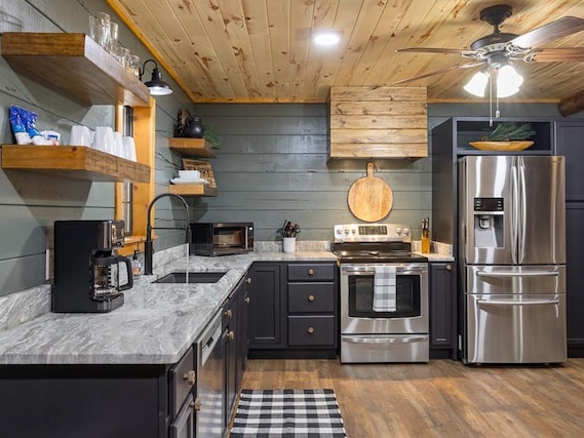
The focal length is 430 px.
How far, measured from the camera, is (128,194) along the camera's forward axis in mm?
2863

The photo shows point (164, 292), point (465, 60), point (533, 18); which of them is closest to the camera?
point (164, 292)

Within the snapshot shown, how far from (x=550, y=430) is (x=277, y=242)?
103 inches

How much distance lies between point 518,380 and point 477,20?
2581mm

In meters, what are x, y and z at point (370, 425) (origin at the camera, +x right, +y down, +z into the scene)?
(0.46, 1.22, 2.52)

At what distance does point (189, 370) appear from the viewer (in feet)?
4.55

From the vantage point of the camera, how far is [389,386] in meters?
3.10

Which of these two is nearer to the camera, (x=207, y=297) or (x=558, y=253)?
(x=207, y=297)

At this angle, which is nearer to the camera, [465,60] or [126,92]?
[126,92]

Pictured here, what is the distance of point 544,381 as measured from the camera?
3202 millimetres

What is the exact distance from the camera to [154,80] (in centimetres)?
249

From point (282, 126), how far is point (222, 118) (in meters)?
0.61

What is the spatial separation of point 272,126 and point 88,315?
3.02 metres

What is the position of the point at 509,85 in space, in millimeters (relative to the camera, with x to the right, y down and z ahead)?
(1366, -837, 2664)

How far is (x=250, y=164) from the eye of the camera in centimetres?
431

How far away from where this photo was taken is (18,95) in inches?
61.2

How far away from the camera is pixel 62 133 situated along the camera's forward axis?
183cm

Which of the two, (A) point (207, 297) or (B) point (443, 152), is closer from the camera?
(A) point (207, 297)

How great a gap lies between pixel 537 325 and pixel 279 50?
2.96 meters

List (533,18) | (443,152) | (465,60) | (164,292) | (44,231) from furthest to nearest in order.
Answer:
(443,152)
(465,60)
(533,18)
(164,292)
(44,231)

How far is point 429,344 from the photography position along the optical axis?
362 cm

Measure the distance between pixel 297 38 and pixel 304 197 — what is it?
180cm

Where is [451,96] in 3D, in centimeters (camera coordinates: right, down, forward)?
(154, -118, 412)
